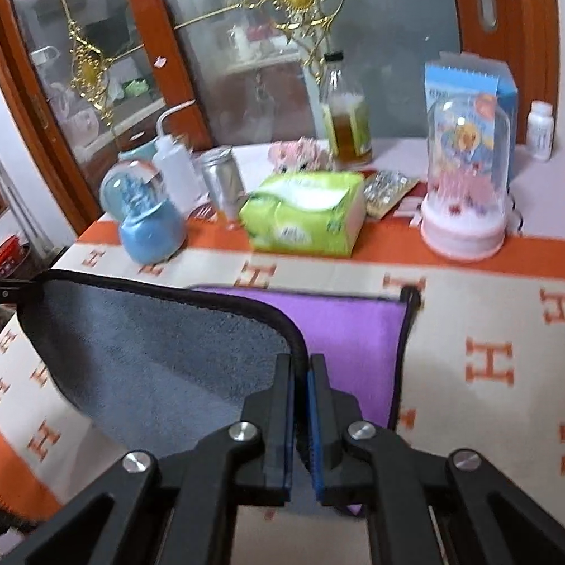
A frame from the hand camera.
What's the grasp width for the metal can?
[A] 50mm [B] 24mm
A
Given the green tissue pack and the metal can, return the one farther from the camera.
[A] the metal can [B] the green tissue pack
A
